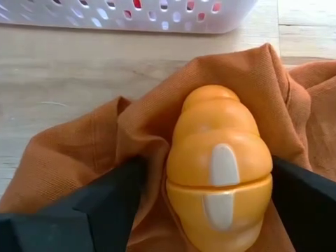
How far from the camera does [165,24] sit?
0.111 m

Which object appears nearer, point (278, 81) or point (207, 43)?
point (278, 81)

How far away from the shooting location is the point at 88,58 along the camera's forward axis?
122 mm

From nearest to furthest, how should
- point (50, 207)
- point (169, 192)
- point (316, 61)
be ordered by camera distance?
point (50, 207) < point (169, 192) < point (316, 61)

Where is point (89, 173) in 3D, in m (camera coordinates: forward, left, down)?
(0.105, 0.035, 0.021)

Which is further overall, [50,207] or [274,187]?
[274,187]

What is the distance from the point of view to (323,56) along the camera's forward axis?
119mm

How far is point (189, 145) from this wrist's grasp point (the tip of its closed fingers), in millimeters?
31

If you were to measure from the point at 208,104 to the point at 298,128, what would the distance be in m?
0.050

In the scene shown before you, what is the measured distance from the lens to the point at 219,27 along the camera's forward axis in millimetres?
111

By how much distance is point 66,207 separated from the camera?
0.206ft

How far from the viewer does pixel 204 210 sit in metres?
0.077

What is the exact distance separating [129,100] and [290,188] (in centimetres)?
8.2

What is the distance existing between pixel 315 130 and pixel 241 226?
0.062m

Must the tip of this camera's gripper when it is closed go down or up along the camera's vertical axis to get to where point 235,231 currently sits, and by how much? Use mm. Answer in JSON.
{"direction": "down", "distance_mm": 19}

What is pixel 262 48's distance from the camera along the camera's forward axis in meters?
0.095

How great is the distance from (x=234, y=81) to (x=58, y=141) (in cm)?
8.3

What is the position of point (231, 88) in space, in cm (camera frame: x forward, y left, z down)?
(9.8, -2.8, -1.6)

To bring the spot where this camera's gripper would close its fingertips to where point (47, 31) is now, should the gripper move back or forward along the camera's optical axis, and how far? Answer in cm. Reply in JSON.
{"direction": "forward", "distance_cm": 1.8}

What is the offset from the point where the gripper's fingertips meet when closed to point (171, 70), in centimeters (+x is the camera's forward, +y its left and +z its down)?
(1.2, 1.8, -4.7)

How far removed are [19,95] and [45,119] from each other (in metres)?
0.019

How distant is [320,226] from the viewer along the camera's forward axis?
0.215ft

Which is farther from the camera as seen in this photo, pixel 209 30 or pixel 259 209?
pixel 209 30

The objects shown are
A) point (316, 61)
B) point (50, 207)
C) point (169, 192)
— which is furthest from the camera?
point (316, 61)

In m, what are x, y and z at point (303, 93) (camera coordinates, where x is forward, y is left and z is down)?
(0.101, -0.064, -0.015)

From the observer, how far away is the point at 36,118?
119mm
